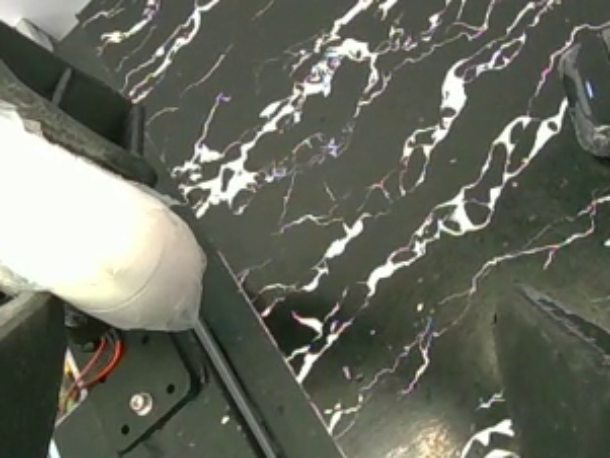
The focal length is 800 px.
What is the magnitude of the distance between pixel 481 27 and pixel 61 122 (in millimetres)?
355

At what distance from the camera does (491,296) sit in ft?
1.37

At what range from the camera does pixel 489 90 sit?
0.46 meters

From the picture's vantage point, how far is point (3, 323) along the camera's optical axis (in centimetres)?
12.1

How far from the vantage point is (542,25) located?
453 mm

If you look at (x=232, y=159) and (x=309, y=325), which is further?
(x=232, y=159)

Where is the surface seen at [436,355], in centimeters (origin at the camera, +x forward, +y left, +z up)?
(42.1, -6.9, -6.6)

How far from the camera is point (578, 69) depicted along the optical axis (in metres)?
0.41

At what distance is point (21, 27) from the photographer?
69.9 centimetres

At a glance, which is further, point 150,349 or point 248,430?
point 150,349

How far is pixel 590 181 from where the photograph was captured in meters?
0.41

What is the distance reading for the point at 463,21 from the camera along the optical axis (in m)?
0.48

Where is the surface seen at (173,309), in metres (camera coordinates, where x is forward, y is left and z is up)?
(0.146, 0.024, -0.015)

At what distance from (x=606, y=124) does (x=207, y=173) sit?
26.1cm

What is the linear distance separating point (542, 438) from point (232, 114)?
1.456ft

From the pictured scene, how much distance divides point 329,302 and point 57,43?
0.37 m

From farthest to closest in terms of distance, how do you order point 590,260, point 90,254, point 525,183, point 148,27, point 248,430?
1. point 148,27
2. point 248,430
3. point 525,183
4. point 590,260
5. point 90,254

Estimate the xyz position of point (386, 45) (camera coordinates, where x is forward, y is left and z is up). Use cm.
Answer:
(50.1, -5.1, 11.6)

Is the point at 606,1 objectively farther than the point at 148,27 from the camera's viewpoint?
No

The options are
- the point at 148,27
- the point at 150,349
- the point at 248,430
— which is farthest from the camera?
the point at 148,27

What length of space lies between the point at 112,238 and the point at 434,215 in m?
0.33

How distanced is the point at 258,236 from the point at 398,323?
113 mm

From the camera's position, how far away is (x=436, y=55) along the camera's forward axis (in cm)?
48.1
